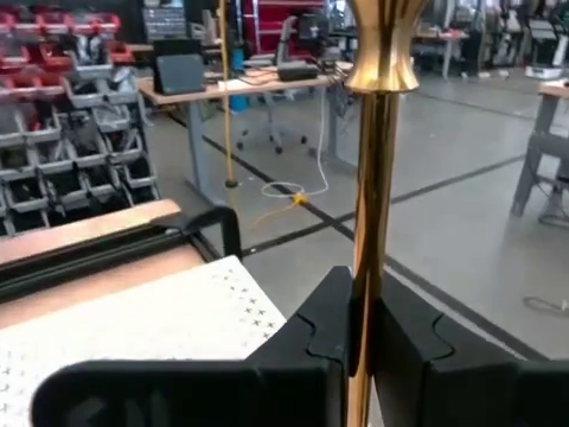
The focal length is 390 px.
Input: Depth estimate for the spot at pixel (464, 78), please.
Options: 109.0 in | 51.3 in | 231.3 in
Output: 231.3 in
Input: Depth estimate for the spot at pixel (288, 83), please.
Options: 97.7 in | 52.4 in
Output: 97.7 in
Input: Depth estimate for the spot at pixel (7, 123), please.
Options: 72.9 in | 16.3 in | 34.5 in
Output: 72.9 in
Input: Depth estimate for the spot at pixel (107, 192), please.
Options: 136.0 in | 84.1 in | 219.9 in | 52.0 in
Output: 84.1 in
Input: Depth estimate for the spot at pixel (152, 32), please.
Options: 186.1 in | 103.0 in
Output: 186.1 in
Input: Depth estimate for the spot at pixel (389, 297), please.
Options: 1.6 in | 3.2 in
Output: 3.2 in
